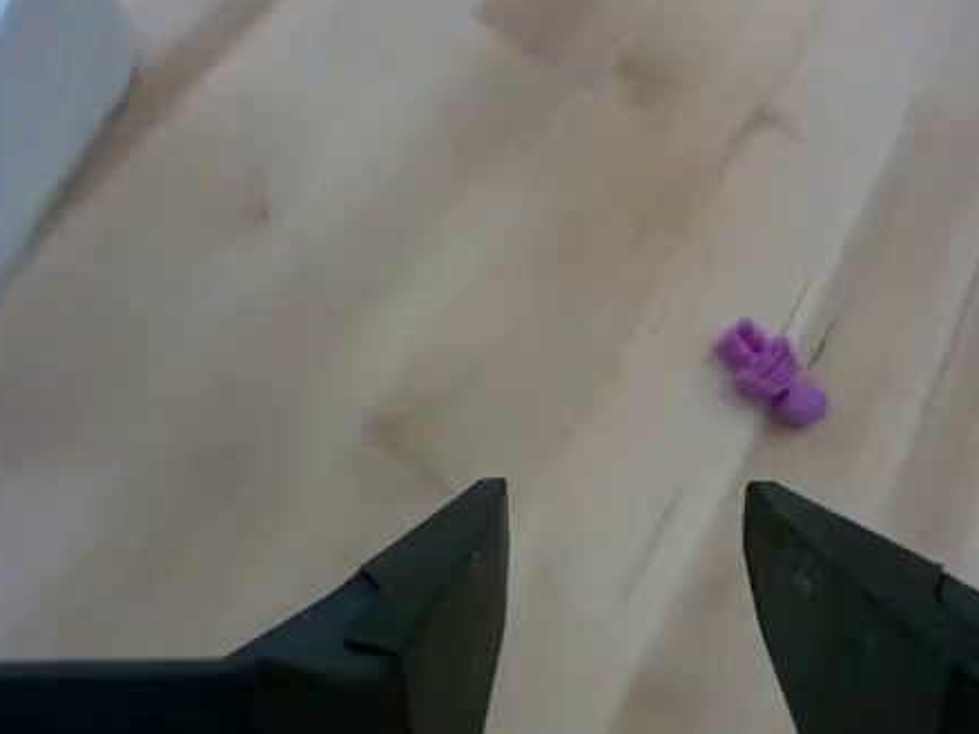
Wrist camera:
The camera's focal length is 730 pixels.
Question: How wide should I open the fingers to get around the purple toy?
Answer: Just about 1.7 cm.

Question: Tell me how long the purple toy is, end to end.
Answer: Maybe 3.3 cm.

